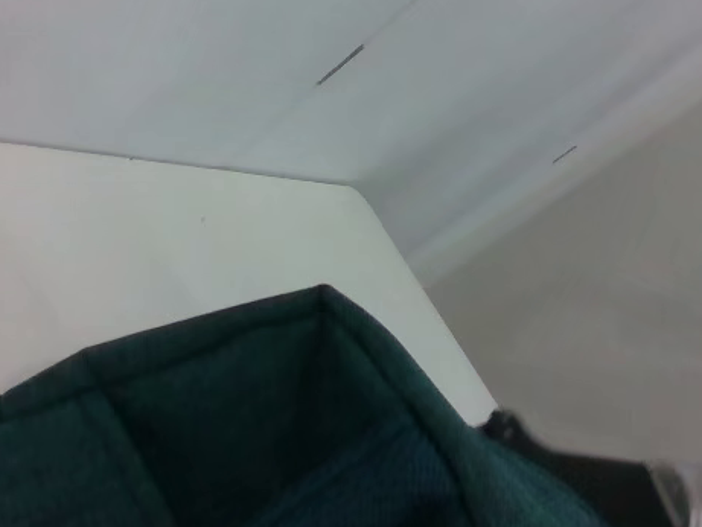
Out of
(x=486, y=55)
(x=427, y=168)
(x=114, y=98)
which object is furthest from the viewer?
(x=427, y=168)

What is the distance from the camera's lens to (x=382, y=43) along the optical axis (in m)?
0.65

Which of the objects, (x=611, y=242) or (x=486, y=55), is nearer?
(x=486, y=55)

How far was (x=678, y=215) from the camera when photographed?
143.7cm

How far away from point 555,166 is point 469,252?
256 mm

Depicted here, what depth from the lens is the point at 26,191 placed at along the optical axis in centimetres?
48.7

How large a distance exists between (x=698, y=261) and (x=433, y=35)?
2.930 feet

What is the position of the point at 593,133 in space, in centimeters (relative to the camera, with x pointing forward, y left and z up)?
(124.1, -31.7, 17.2)

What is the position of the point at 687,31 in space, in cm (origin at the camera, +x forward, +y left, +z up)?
(103.5, -36.5, 25.3)

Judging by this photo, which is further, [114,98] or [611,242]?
[611,242]

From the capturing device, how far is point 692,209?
4.693 feet

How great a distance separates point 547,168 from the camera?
4.194ft

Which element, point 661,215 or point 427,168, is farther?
point 661,215

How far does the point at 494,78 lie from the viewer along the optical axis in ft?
2.75

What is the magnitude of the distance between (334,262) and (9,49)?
385 millimetres

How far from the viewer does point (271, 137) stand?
2.265ft

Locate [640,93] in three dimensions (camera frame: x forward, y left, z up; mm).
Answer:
(1186, -360, 213)

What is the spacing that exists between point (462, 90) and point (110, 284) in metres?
0.43

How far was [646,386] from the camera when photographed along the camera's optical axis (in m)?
1.46

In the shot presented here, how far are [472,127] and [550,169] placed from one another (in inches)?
15.49

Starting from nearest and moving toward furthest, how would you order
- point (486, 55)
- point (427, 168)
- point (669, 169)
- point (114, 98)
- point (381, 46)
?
1. point (114, 98)
2. point (381, 46)
3. point (486, 55)
4. point (427, 168)
5. point (669, 169)

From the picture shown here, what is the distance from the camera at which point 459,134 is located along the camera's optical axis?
93.3 cm

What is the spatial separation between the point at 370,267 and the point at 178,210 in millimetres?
261
